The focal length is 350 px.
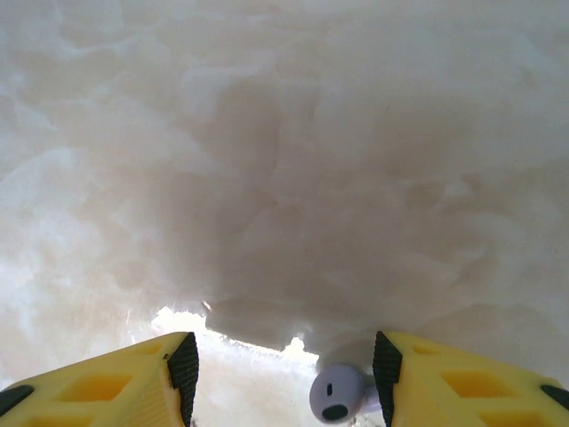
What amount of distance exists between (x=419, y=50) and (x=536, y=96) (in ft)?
0.09

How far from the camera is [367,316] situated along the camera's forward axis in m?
0.10

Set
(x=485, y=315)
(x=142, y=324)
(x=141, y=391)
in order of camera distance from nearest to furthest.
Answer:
(x=141, y=391) → (x=485, y=315) → (x=142, y=324)

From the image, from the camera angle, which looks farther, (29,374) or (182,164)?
(29,374)

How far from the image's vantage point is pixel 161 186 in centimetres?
10.2

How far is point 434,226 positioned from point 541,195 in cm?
2.5

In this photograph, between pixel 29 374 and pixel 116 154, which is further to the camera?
pixel 29 374

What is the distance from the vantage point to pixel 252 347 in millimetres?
105

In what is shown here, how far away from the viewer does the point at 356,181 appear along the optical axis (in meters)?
0.09

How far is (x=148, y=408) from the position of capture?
0.211ft

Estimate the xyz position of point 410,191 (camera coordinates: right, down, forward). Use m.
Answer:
(0.032, -0.006, 0.088)

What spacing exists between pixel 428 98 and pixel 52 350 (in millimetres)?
143

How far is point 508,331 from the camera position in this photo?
8.9cm

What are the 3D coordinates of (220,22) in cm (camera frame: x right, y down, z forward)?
(-1.7, -5.1, 9.0)

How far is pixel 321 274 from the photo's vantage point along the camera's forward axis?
0.10 meters

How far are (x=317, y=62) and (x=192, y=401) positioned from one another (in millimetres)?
93

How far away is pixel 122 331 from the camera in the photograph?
113mm

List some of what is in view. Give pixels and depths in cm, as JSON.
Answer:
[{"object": "table", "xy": [284, 178], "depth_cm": 9.4}]
